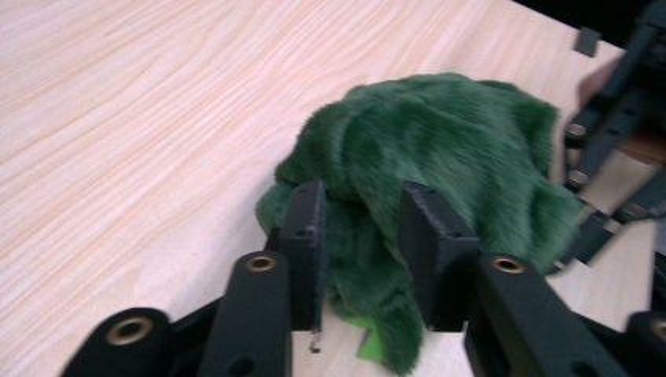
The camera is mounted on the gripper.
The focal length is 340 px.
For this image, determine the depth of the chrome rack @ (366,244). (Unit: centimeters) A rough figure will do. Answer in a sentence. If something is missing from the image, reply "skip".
skip
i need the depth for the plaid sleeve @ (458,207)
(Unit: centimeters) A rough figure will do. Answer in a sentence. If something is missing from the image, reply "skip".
skip
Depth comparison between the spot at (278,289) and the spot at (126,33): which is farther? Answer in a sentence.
Of the spot at (278,289) and the spot at (126,33), the one farther from the camera is the spot at (126,33).
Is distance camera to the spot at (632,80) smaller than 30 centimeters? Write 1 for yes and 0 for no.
1
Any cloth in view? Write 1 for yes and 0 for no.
1
